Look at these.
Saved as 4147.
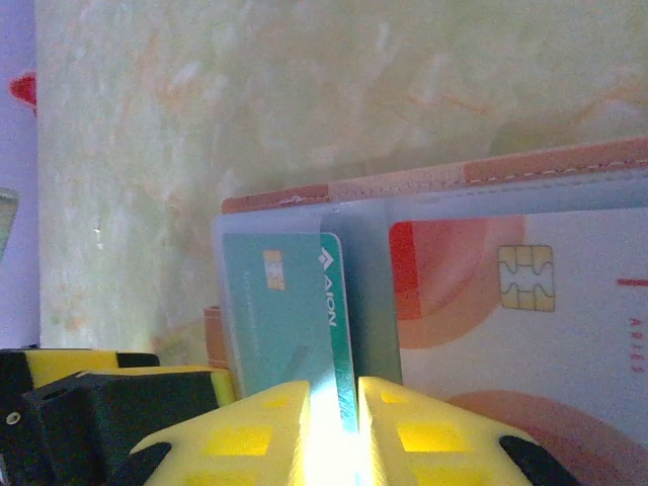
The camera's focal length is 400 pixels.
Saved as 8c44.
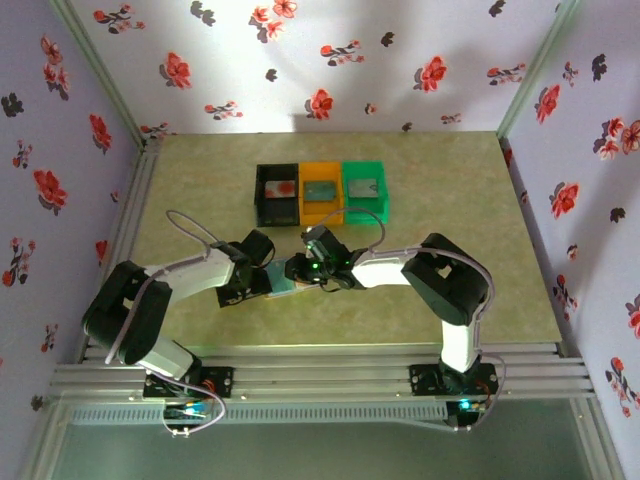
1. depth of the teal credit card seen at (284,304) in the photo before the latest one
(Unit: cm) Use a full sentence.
Looking through the camera, the teal credit card seen at (284,304) in the photo before the latest one is about 10.8 centimetres away.
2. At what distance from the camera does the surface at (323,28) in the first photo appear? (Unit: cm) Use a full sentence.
Measured from the camera, the surface at (323,28) in the first photo is 11.9 centimetres away.
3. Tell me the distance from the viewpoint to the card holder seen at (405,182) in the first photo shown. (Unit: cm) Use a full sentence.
The estimated depth of the card holder seen at (405,182) in the first photo shown from the camera is 9.9 centimetres.
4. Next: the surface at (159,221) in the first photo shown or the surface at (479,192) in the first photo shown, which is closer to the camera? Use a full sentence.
Looking at the surface at (159,221) in the first photo shown and the surface at (479,192) in the first photo shown, the camera sits closer to the surface at (479,192) in the first photo shown.
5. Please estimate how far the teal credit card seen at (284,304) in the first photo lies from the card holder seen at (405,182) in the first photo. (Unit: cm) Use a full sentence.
distance from the teal credit card seen at (284,304) in the first photo to the card holder seen at (405,182) in the first photo is roughly 4.6 centimetres
